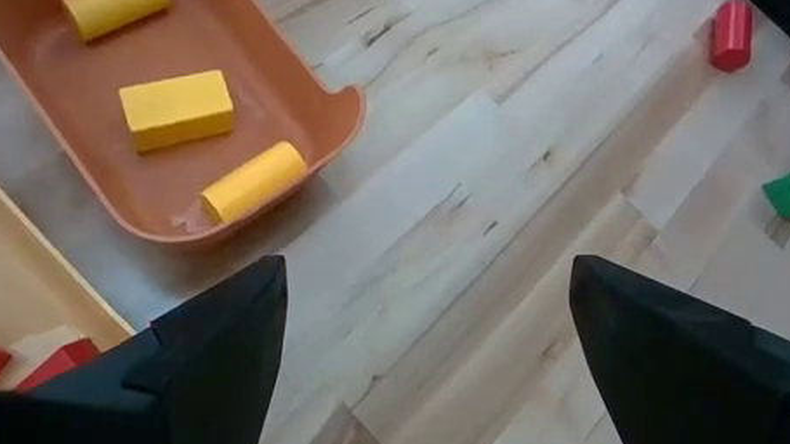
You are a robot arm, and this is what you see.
[request] What's the yellow block near (179,108)'s width (m)? Roughly is fine. Reply in plain English.
[reply] I'd put it at 0.04 meters.
[request] Need the yellow block near (179,108)'s length. Answer in m. Roughly is fine. Reply in plain English.
[reply] I'd put the yellow block near (179,108) at 0.06 meters.
[request] Which one's nearer, the yellow block near (179,108) or the small orange bin near (214,32)? Reply in plain English.
[reply] I'd say the yellow block.
